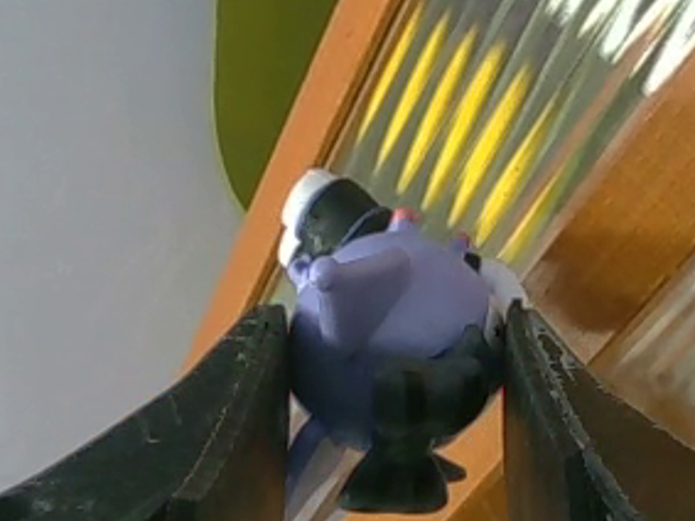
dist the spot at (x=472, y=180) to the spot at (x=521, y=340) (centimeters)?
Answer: 8
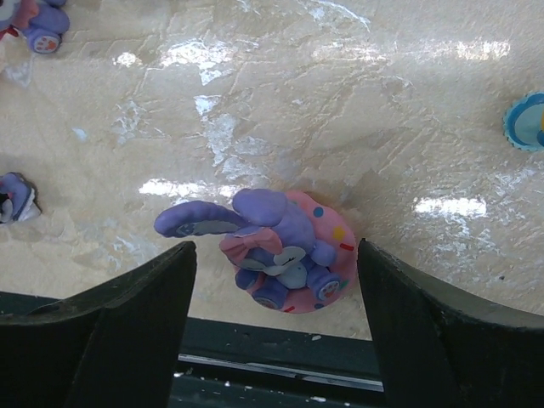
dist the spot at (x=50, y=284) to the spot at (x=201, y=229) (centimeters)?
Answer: 18
